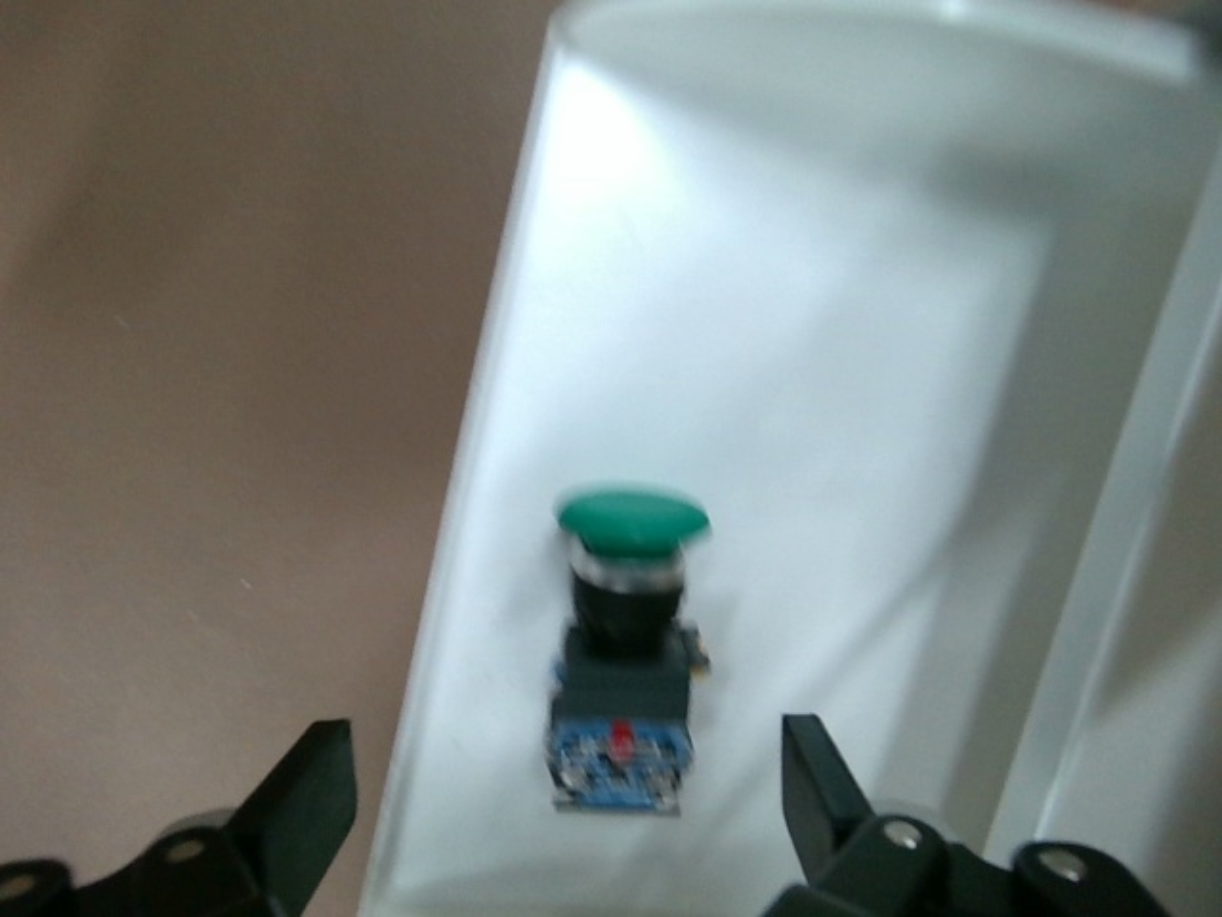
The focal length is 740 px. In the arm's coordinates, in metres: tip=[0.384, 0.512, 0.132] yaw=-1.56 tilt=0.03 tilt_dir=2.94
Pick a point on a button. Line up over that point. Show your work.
Button: at (627, 642)
Going straight down, the gripper lands at: (583, 593)
Gap right in the picture ≈ 0.015 m
Gap up in the picture ≈ -0.018 m
Picture right, in the arm's axes = (cos(yaw), sin(yaw)) = (cos(-1.56), sin(-1.56)) = (0.011, -1.000)
Picture up, in the arm's axes = (-sin(yaw), cos(yaw)) = (1.000, 0.011)
Move = gap right × picture right + gap up × picture up = 0.015 × (0.011, -1.000) + (-0.018) × (1.000, 0.011) = (-0.018, -0.015) m
Goal = tip + move = (0.384, 0.512) + (-0.018, -0.015) = (0.366, 0.497) m
Distance to move = √((-0.018)² + (-0.015)²) = 0.023 m
Already lined up (within 0.02 m)? 0.023 ≥ 0.02, so no
